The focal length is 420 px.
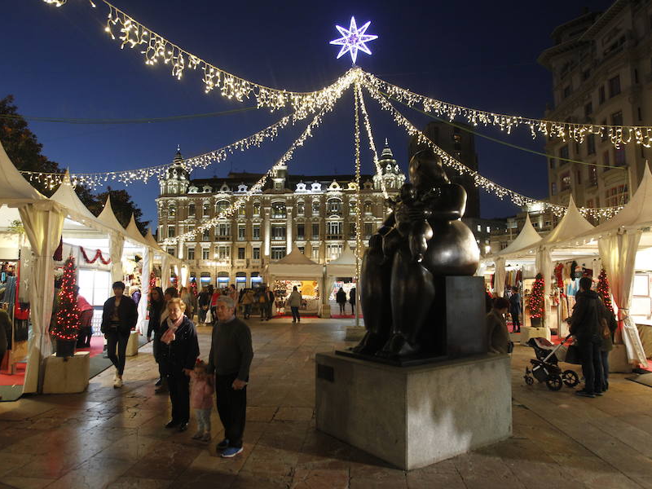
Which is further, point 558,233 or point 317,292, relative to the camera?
point 317,292

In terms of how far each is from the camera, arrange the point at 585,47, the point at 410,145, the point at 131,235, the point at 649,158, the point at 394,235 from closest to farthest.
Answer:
the point at 394,235, the point at 131,235, the point at 649,158, the point at 585,47, the point at 410,145

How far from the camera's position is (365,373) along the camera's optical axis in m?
3.23

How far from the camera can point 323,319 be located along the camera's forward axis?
1880cm

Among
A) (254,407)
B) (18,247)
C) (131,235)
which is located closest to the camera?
(254,407)

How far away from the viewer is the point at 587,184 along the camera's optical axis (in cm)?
2766

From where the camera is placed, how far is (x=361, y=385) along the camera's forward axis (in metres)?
3.27

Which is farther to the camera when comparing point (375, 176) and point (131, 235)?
point (375, 176)

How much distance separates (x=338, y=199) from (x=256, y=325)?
110ft

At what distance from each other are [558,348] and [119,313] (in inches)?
248

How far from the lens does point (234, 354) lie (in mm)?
3469

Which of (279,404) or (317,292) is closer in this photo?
(279,404)

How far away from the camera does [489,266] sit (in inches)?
845

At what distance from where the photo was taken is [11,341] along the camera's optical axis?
7004mm

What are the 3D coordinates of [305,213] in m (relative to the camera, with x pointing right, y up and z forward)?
(-2.34, 3.53, 47.81)

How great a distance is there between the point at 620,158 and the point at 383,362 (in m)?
27.2

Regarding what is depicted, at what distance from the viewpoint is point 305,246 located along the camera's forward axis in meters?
47.6

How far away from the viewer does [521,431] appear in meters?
3.86

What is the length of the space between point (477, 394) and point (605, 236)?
20.2 ft

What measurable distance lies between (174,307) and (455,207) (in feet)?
9.15

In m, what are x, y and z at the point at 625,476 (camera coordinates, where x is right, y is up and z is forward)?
(2.06, -1.60, 2.93)

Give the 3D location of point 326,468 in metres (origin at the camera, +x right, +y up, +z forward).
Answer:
(0.00, -1.59, 3.01)

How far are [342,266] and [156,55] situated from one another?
1520 centimetres
